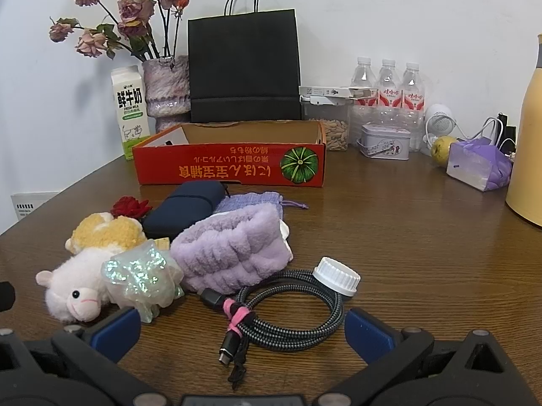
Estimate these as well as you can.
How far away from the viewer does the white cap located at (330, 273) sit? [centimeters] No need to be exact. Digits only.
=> 25
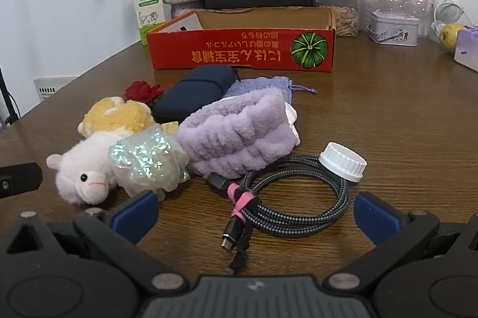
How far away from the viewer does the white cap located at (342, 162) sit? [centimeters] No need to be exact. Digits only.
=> 24
